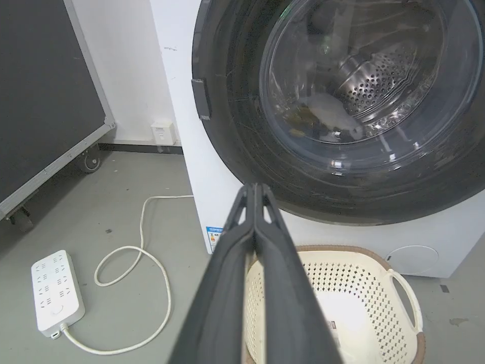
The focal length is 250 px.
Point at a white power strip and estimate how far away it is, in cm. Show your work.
Pixel: (56, 291)
Endpoints: (35, 300), (78, 288)
Apparent span = √((78 − 35)² + (300 − 288)²) = 45 px
Real span ≈ 10.6 cm
Distance = focal length × real span ÷ apparent span = 250 × 10.6 ÷ 45 = 58.9 cm
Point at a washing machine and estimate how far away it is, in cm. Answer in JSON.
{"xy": [377, 105], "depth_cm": 41.1}
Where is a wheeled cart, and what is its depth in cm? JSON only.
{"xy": [25, 114], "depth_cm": 73.2}
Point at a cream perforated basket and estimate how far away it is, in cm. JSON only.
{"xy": [377, 336], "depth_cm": 49.5}
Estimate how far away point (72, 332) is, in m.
0.554
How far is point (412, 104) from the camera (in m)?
0.397
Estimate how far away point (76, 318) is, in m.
0.569
